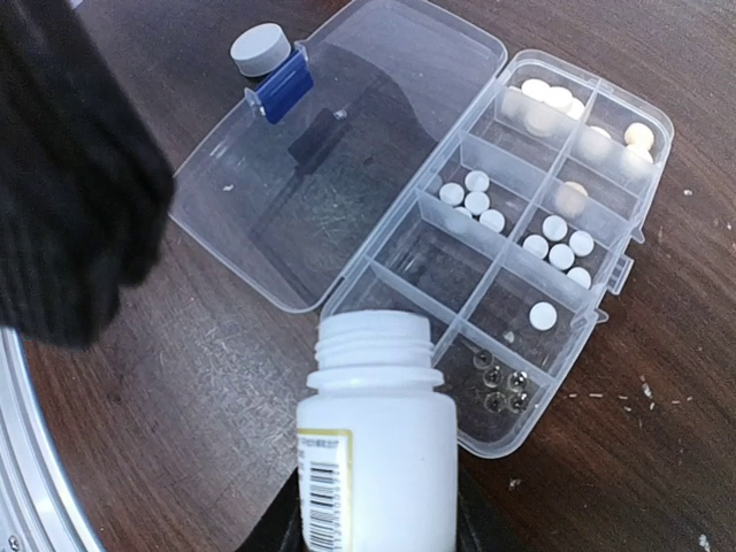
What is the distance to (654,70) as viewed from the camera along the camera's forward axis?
127 mm

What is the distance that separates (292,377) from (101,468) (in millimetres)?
103

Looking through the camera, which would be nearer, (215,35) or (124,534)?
(124,534)

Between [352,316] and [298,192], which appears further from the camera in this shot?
[298,192]

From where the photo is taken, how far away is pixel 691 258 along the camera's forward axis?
103 mm

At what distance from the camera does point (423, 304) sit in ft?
0.388

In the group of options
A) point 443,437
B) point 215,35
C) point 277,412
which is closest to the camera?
point 443,437

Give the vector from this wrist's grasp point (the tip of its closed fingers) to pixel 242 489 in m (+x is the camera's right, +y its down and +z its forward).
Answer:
(-0.046, 0.018, 0.020)

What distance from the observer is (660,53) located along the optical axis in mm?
129

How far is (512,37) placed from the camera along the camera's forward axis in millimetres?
147

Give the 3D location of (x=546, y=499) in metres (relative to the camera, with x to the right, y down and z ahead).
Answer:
(0.050, 0.066, 0.093)

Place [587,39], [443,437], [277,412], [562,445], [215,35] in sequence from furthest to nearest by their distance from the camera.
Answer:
[215,35] > [587,39] > [277,412] > [562,445] > [443,437]

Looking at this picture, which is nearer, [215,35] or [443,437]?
[443,437]

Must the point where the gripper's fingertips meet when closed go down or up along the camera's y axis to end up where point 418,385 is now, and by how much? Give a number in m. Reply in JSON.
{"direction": "up", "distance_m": 0.034}

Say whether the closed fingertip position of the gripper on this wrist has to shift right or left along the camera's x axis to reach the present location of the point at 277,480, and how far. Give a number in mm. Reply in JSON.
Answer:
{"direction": "left", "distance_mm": 33}

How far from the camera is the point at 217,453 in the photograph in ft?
0.385

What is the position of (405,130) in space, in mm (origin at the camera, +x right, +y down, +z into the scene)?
(12, -54, 141)

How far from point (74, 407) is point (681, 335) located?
0.244 metres

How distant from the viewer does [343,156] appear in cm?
14.3

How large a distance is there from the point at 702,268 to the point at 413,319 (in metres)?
0.109

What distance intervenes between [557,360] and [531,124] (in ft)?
0.268

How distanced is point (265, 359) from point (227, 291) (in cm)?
3.0

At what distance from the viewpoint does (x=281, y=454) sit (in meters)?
0.113

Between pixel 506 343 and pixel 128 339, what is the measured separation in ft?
0.476

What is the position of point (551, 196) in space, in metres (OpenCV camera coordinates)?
(0.058, -0.025, 0.117)

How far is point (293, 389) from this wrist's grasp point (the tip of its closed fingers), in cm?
4.2

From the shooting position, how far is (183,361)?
0.429 ft
